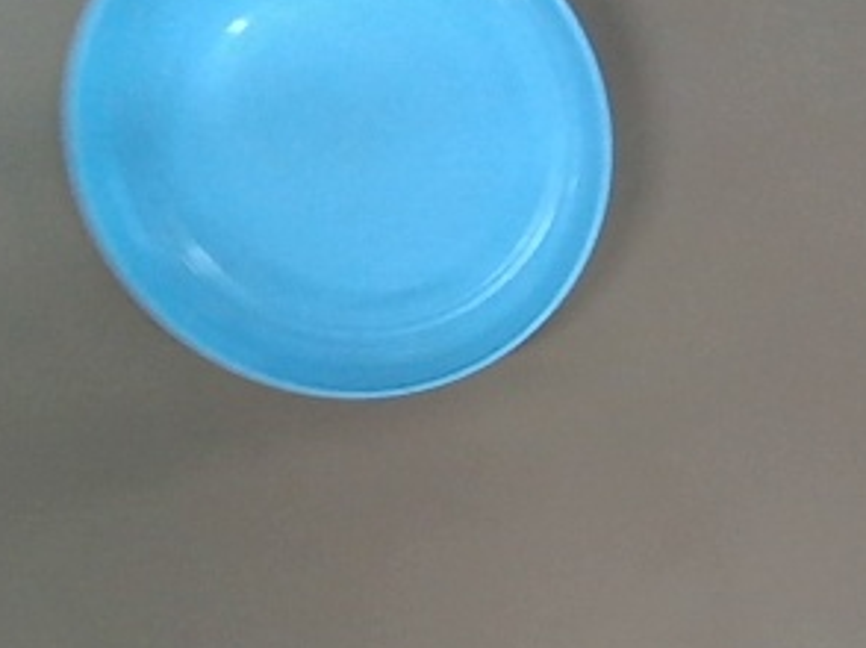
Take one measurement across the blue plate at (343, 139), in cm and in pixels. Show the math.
Actual size ≈ 19.7 cm
Edges: (66, 132), (608, 132)
Size in pixels = 608 − 66 = 542 px
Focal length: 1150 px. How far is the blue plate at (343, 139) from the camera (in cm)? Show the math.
Distance from the camera = focal length × actual size ÷ size in pixels = 1150 × 19.7 ÷ 542 = 41.8 cm
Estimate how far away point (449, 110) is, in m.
0.435
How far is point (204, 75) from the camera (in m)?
0.425
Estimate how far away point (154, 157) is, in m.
0.432
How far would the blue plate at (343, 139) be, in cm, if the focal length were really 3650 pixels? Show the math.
Distance from the camera = focal length × actual size ÷ size in pixels = 3650 × 19.7 ÷ 542 = 132.7 cm
